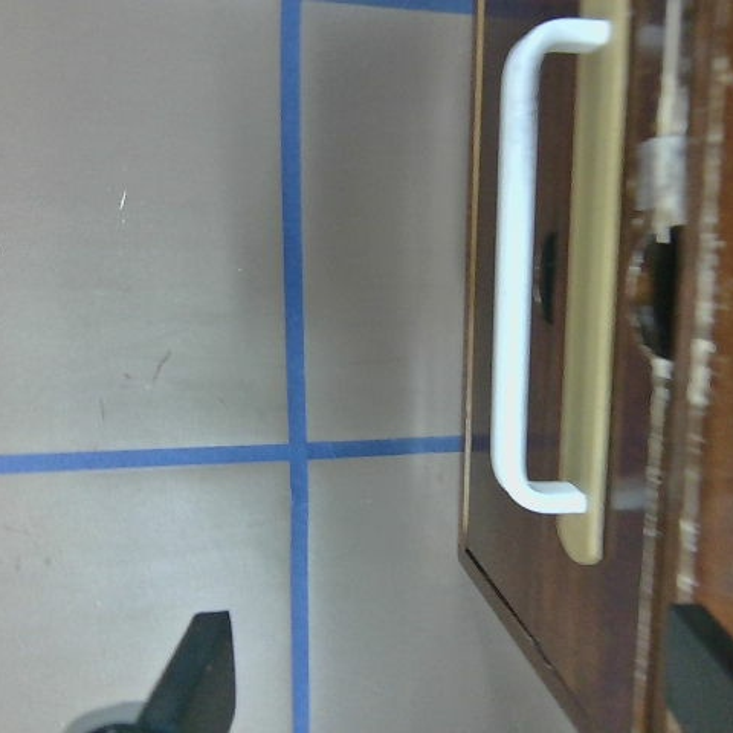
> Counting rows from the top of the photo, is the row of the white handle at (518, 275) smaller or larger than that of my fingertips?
smaller
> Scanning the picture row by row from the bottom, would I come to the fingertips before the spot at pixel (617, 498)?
yes
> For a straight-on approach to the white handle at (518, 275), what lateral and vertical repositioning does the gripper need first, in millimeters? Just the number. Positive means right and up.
30, 80
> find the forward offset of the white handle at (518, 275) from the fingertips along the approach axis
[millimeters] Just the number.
87
